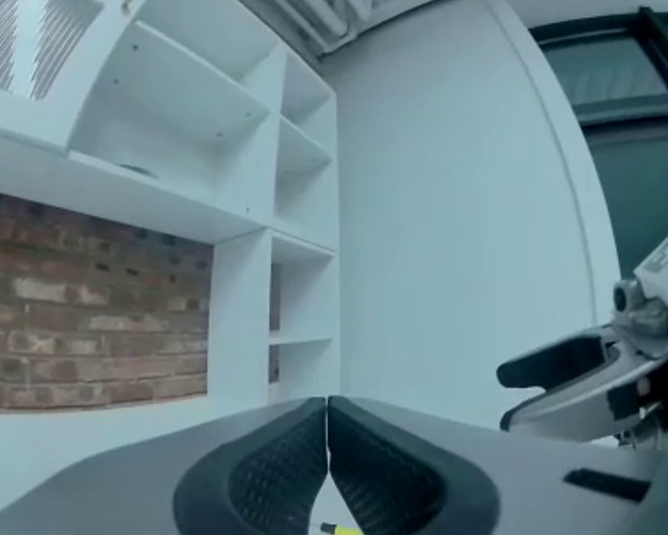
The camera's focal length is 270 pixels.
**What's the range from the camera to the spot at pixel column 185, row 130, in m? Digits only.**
0.650

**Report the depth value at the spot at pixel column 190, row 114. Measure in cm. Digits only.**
60.0

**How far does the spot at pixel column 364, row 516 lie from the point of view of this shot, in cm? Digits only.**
7.8

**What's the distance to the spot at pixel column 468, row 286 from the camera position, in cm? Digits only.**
87.4

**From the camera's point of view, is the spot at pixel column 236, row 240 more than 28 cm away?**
Yep

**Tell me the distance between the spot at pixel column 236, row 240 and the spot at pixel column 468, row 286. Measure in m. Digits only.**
0.760

